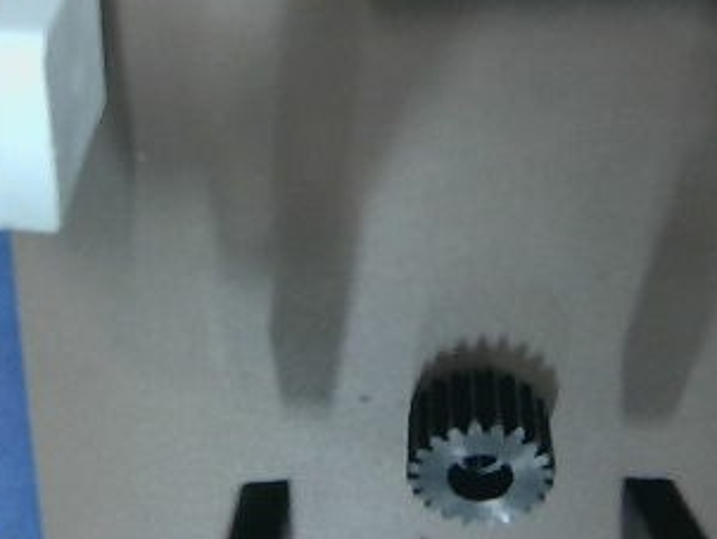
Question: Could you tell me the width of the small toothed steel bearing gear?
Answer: 20 mm

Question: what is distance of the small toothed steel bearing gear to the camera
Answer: 155 mm

